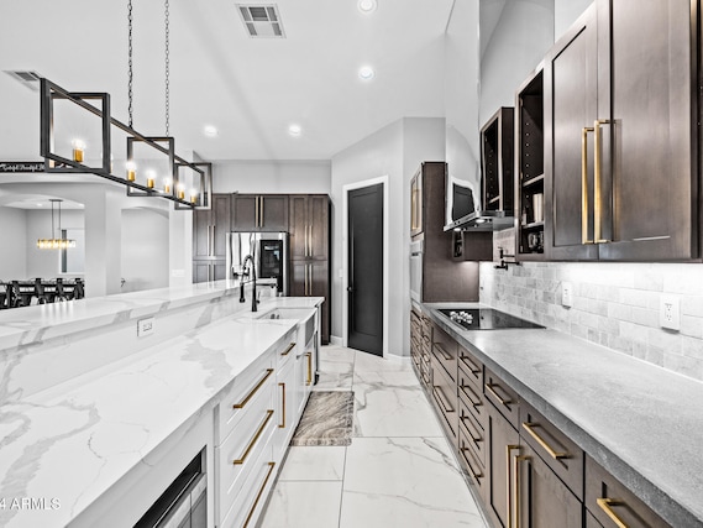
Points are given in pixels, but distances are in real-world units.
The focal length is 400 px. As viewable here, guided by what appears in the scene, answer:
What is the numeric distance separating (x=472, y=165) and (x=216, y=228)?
4.70 m

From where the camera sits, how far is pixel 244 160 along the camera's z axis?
6914 mm

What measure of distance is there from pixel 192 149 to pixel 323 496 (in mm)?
5703

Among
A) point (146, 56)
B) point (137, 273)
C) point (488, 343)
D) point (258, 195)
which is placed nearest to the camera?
point (488, 343)

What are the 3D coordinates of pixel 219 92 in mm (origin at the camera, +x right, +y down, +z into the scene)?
(-1509, -1970, 4646)

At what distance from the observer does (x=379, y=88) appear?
179 inches

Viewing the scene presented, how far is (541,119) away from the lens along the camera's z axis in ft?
6.81

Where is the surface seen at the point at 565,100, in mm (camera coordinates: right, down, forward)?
(859, -655, 1570)

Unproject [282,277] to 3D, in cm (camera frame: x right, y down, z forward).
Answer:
(-104, 20, 608)

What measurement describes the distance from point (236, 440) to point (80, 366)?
2.11 ft

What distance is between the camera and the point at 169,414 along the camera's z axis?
3.73 feet

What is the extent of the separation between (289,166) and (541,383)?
625cm

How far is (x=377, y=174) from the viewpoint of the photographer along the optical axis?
5622mm

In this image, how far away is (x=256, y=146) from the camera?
6.29 meters

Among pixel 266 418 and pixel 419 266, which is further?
pixel 419 266

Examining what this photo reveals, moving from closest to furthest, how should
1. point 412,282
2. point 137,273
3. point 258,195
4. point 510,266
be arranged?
point 510,266 → point 412,282 → point 258,195 → point 137,273

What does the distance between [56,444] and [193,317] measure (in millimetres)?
1552

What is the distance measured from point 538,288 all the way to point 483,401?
100cm

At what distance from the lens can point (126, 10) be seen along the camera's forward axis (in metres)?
3.24

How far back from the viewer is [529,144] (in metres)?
2.07

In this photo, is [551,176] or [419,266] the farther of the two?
[419,266]

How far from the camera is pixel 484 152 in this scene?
2.61m

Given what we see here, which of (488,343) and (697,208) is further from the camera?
(488,343)
